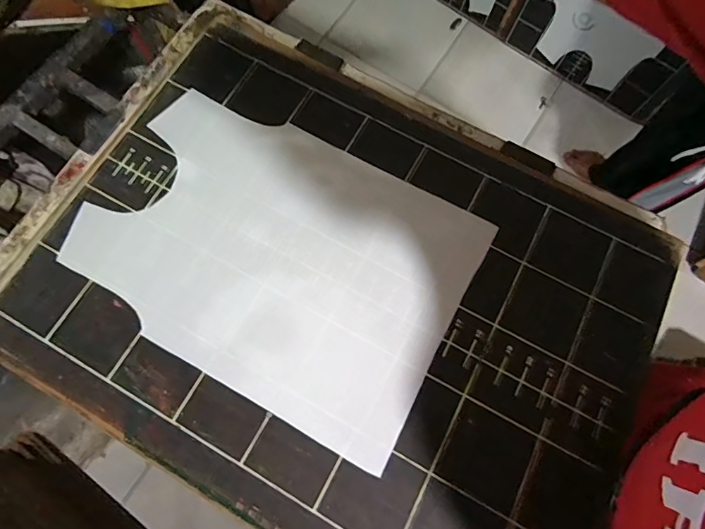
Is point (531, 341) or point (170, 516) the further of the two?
point (170, 516)

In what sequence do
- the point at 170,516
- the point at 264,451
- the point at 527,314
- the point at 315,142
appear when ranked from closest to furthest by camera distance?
1. the point at 264,451
2. the point at 527,314
3. the point at 315,142
4. the point at 170,516

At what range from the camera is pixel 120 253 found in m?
0.602

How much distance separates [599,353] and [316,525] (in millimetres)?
407

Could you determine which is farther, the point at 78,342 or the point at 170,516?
the point at 170,516

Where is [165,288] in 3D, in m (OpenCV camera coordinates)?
(-0.251, 0.032, 0.592)

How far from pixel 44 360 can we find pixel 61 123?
16.65 inches

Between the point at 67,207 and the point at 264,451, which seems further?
the point at 67,207

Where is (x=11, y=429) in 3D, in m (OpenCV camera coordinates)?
(-0.944, 0.456, 1.222)

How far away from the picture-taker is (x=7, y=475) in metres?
0.592

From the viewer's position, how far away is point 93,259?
59.6 cm

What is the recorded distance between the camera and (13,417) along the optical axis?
1.229 metres

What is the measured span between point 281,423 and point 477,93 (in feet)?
4.592

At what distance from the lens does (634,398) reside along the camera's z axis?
54.7 cm

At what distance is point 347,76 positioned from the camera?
27.25 inches

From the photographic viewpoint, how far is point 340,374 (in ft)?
1.828

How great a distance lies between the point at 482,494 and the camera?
1.685 ft

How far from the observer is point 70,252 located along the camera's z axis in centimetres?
59.8

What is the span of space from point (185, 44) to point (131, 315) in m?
0.438

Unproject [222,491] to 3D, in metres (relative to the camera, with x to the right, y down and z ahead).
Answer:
(-0.150, 0.262, 0.509)

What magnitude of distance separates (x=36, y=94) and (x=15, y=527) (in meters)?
0.626

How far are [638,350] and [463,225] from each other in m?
0.274

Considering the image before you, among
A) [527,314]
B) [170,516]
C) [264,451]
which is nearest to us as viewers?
[264,451]
